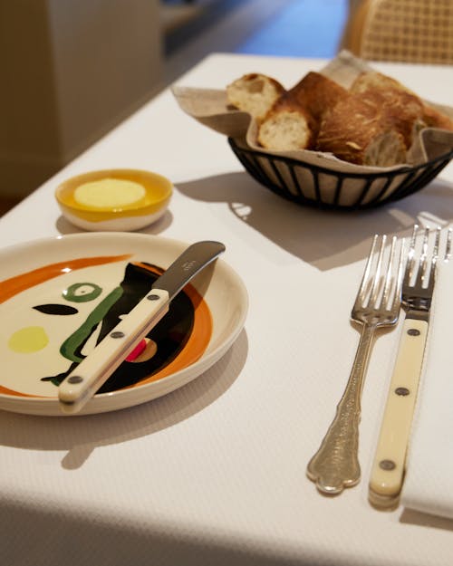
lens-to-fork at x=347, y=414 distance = 26.2 inches
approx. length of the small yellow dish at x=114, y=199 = 3.6 inches
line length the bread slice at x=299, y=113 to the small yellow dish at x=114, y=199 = 6.6 inches
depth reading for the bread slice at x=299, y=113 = 35.5 inches
